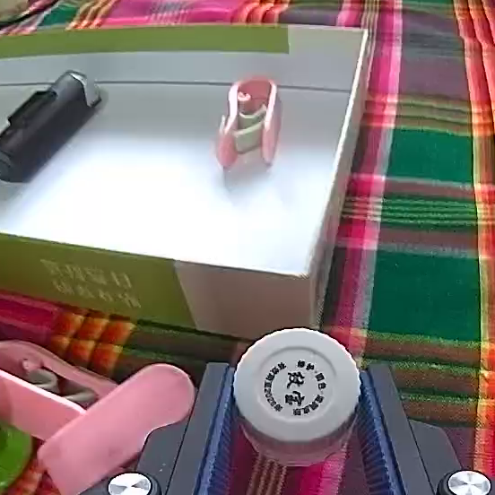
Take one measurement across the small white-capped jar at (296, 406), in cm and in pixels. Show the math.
Physical size ≈ 3.0 cm
Edges: (296, 328), (296, 465)
Apparent size = 465 − 328 = 137 px
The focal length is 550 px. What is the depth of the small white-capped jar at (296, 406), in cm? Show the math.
Depth = focal length × physical size / apparent size = 550 × 3.0 / 137 = 12.0 cm
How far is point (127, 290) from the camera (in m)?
0.169
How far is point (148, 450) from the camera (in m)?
0.088
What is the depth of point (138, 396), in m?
0.138
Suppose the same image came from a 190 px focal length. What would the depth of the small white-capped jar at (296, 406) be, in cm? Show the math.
Depth = focal length × physical size / apparent size = 190 × 3.0 / 137 = 4.2 cm
